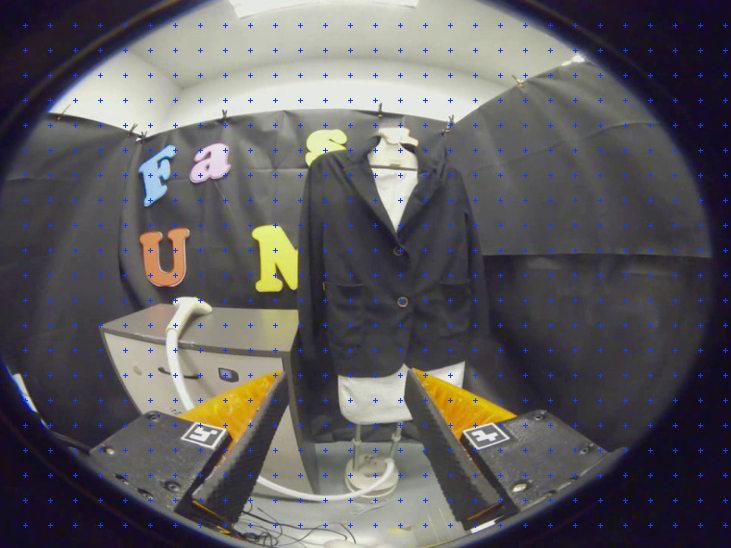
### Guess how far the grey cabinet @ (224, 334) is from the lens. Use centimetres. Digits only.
44.1

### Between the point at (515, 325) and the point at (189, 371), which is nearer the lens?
point at (189, 371)

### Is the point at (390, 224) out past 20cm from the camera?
yes

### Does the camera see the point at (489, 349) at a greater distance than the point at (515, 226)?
yes

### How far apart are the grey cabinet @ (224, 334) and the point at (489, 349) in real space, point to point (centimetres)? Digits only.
90.4

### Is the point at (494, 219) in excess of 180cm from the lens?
no

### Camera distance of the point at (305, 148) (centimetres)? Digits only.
94.1

